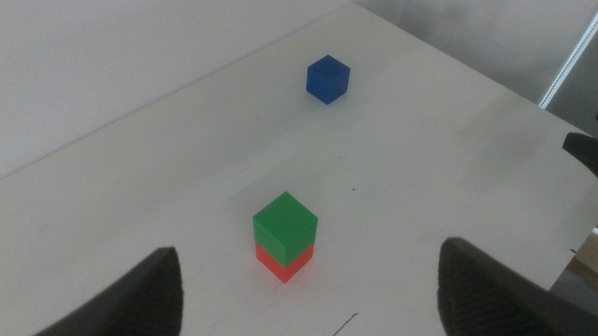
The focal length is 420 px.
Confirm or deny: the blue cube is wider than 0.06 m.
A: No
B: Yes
B
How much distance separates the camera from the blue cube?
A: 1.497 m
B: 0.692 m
B
